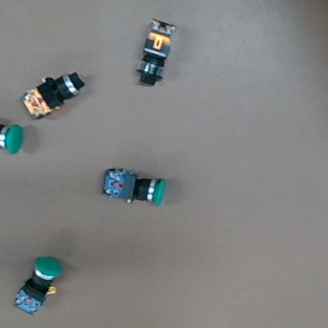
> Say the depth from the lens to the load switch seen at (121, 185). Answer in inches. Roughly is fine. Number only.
24
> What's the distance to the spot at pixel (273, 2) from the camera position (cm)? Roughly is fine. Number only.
60
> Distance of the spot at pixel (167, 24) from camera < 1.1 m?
Yes
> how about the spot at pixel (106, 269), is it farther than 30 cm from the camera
Yes
